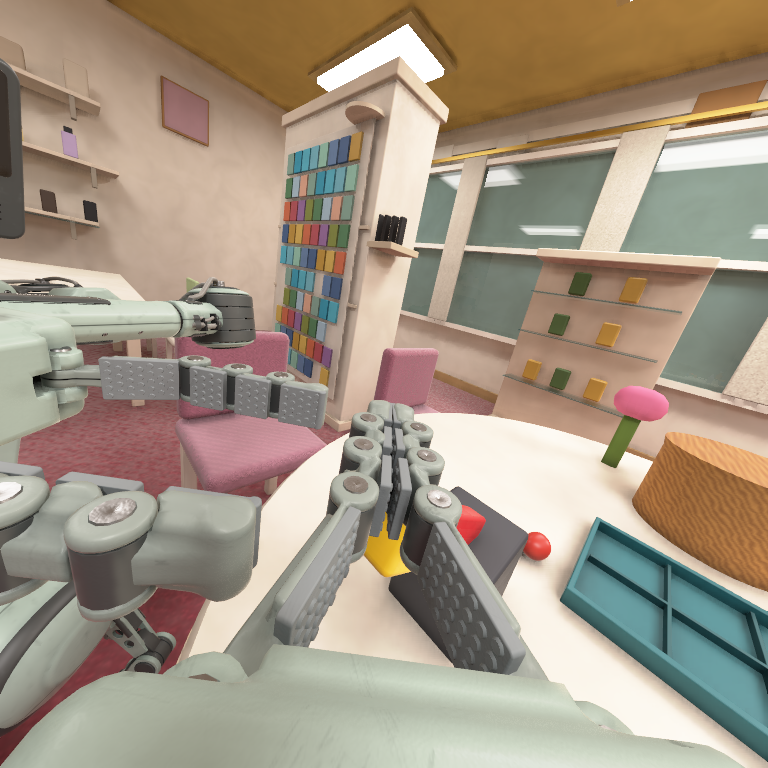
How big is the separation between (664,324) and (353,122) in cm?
258.7

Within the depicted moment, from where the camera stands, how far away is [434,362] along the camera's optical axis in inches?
65.40

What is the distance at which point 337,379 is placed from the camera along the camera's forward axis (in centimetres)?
223.9

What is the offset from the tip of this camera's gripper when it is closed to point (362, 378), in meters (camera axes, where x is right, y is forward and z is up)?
(-0.171, 2.120, 0.069)

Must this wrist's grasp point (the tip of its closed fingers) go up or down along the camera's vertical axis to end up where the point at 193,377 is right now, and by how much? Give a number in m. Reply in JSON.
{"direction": "up", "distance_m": 0.029}

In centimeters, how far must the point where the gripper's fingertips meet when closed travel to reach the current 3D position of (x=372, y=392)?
226.5

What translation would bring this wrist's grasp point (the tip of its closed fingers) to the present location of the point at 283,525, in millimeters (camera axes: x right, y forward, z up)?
(-156, 293, -190)

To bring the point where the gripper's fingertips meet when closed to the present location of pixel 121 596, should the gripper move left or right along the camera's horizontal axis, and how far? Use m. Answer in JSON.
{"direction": "left", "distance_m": 0.059}

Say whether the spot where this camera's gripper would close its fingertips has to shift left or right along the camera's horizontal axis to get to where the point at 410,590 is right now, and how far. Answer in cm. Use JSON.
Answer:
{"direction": "right", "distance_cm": 3.0}

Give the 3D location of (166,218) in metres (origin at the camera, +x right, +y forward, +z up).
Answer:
(-2.849, 3.776, 2.168)

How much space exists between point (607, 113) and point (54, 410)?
435.3cm

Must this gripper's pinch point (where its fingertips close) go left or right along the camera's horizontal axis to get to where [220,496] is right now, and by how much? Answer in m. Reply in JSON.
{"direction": "left", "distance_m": 0.043}

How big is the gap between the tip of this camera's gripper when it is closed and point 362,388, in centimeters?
216.8

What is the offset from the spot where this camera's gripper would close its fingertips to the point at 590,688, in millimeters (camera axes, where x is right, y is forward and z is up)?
(225, 170, -310)

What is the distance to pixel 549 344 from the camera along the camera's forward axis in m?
2.679

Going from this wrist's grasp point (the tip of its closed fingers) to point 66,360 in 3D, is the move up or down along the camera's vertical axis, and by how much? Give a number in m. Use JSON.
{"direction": "up", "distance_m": 0.037}

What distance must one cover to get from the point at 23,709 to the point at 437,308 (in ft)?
13.862

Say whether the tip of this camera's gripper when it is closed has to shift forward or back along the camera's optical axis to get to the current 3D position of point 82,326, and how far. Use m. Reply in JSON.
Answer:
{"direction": "forward", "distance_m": 0.085}

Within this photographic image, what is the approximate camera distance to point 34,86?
2703 millimetres

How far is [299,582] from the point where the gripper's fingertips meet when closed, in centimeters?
9.3
